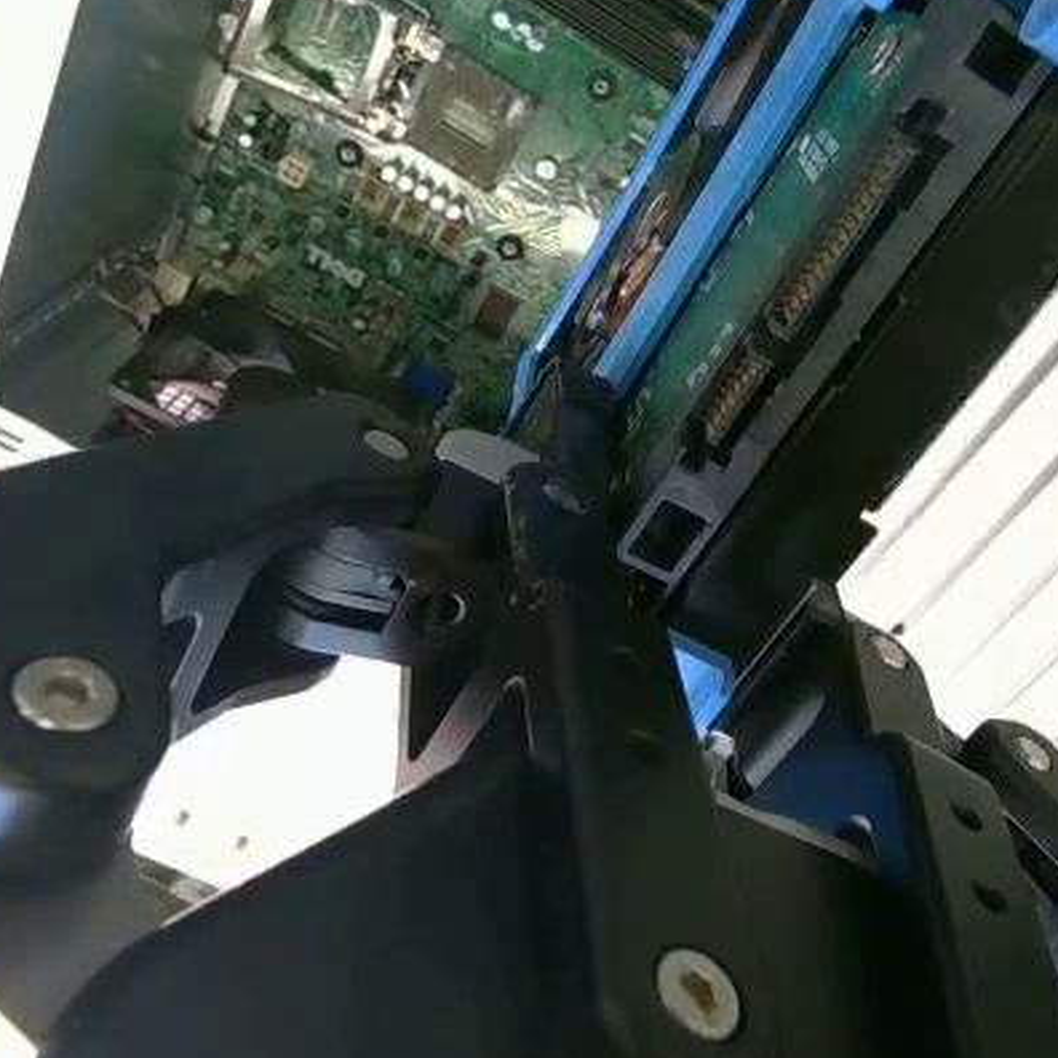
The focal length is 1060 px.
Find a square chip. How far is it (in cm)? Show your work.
Pixel: (476, 116)
Edges: (422, 91), (516, 147)
Size in pixels = √((516 - 422)² + (147 - 91)²) = 109 px
Physical size ≈ 4.2 cm
Depth = focal length · physical size / size in pixels = 1060 · 4.2 / 109 = 40.8 cm
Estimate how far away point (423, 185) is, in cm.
42.9
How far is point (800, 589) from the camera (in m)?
0.136
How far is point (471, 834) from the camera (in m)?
0.078
